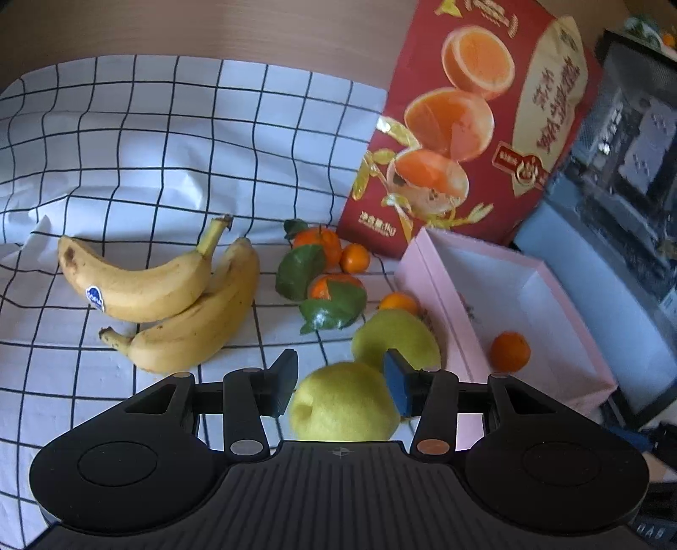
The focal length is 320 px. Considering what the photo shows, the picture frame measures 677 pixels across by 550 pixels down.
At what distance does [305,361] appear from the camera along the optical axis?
0.230 metres

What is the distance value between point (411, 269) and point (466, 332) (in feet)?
0.340

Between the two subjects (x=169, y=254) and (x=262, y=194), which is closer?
(x=169, y=254)

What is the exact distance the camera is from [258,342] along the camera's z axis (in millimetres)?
229

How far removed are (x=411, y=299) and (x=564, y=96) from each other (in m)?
0.297

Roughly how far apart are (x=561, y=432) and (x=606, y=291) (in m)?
0.366

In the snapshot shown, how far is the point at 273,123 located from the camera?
30.9 centimetres

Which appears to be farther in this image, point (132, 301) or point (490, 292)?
point (490, 292)

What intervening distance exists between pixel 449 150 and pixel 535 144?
11.2 cm

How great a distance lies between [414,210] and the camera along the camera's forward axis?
0.313 metres

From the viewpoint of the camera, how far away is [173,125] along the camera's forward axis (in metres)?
0.252

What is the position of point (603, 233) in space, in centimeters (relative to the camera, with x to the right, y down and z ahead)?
(45.4, -7.8, 39.9)

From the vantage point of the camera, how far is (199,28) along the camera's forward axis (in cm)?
21.2

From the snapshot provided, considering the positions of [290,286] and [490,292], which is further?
[490,292]

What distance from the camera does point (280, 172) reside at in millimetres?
312

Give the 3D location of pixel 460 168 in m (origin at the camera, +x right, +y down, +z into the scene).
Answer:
(0.120, -0.109, 0.282)

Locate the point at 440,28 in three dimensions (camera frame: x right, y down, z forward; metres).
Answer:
(0.088, -0.218, 0.200)

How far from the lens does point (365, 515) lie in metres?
0.043

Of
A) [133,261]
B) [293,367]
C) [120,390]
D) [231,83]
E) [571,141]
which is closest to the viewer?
[293,367]

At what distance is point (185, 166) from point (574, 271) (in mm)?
470

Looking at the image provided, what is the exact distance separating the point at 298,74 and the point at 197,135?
0.120 metres

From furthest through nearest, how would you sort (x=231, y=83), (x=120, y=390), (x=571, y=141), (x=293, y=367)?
(x=571, y=141)
(x=231, y=83)
(x=120, y=390)
(x=293, y=367)

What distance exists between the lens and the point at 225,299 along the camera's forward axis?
0.207 m
